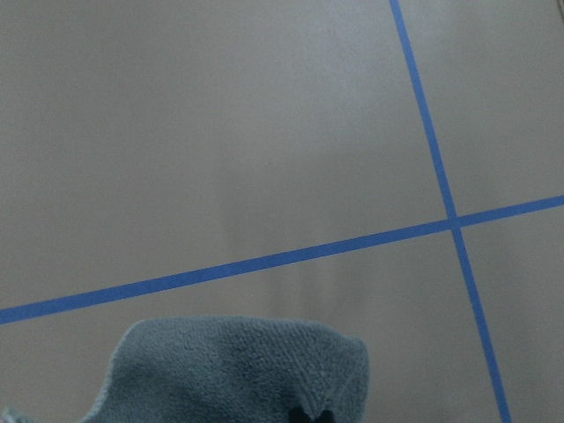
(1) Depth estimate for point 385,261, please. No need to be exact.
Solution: around 361 mm
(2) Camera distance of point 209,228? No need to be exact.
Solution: around 329 mm
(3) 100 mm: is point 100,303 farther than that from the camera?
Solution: yes
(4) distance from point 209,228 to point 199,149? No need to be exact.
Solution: around 67 mm
